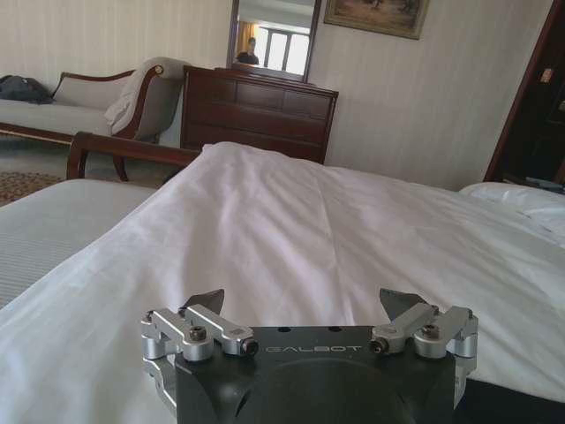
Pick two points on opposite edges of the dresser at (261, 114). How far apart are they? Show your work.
Physical span ≈ 114.9 cm
Opposite edges: (183, 106), (331, 122)
Apparent span = √((331 - 183)² + (122 - 106)²) = 149 px
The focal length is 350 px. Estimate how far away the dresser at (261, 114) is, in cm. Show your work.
Distance = focal length × physical span / apparent span = 350 × 114.9 / 149 = 269.9 cm
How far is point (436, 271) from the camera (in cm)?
59.4
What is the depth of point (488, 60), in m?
2.923
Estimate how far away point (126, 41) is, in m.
2.952
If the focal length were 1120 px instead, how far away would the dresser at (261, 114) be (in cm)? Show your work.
Distance = focal length × physical span / apparent span = 1120 × 114.9 / 149 = 863.7 cm
